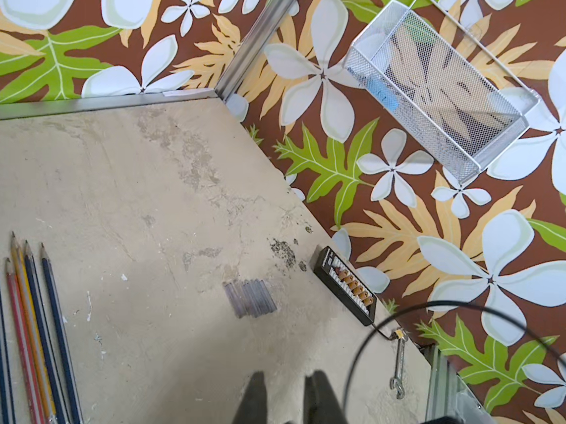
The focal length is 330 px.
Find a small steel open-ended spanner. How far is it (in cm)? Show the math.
Pixel: (396, 387)
Edges: (396, 398), (399, 329)
Span in pixels = √((399 − 396)² + (398 − 329)²) = 69 px
Real span ≈ 12.4 cm
Distance = focal length × real span / span in pixels = 330 × 12.4 / 69 = 59.3 cm
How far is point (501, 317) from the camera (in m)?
0.661
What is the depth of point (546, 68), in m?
0.520
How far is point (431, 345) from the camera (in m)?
0.747
